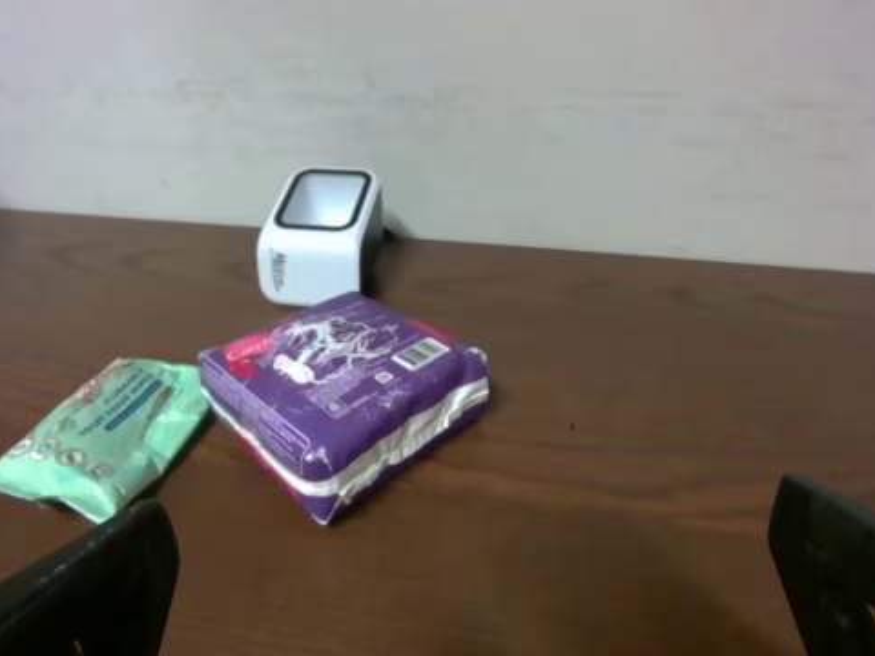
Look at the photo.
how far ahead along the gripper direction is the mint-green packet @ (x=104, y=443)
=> 18.6cm
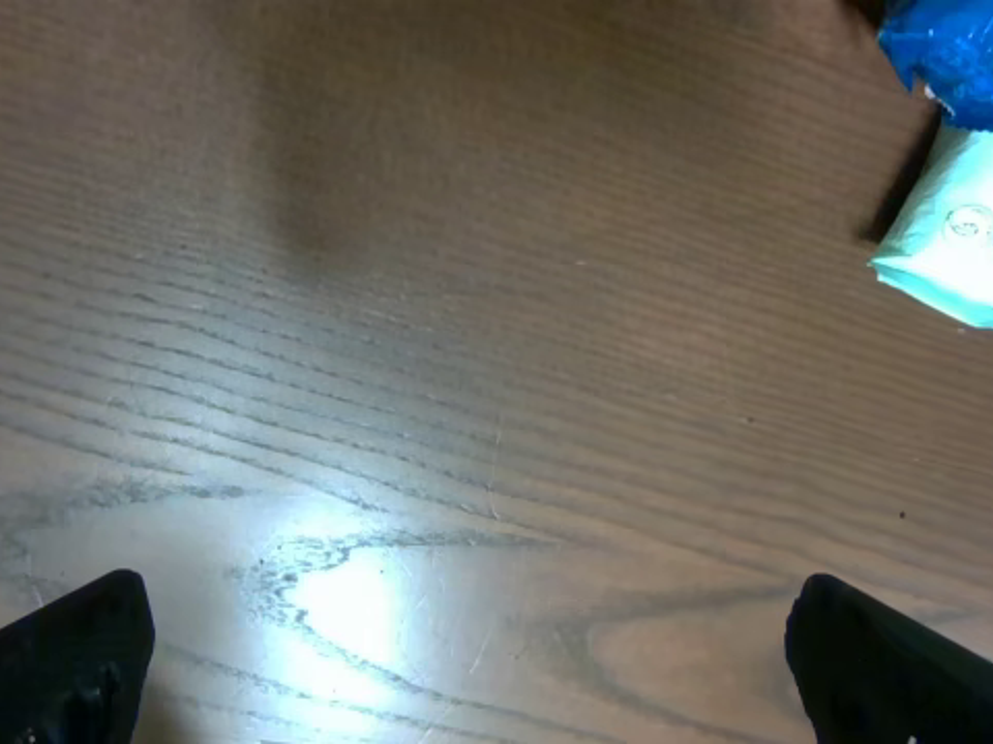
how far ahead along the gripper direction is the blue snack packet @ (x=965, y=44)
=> 12.6cm
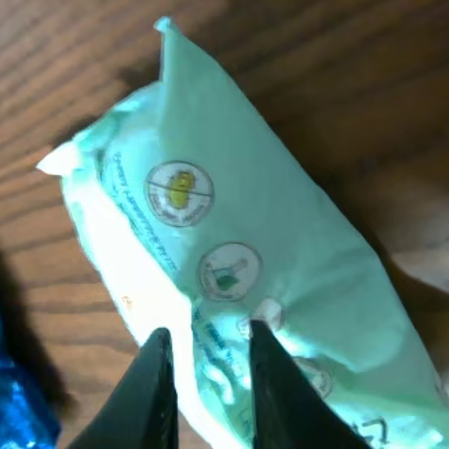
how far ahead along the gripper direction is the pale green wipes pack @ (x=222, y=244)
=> 1.6cm
